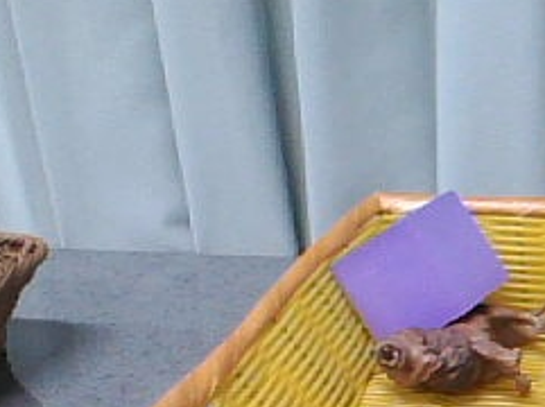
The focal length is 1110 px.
If the robot shifts sideways to the camera's right, does it go toward or away from the brown toy animal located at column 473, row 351? toward
Would cropping away the right half of this picture keep the brown toy animal in view? no
Which side of the purple block located at column 435, row 265 do I nudge, left or right, so it ends up closer to the middle of the image? right
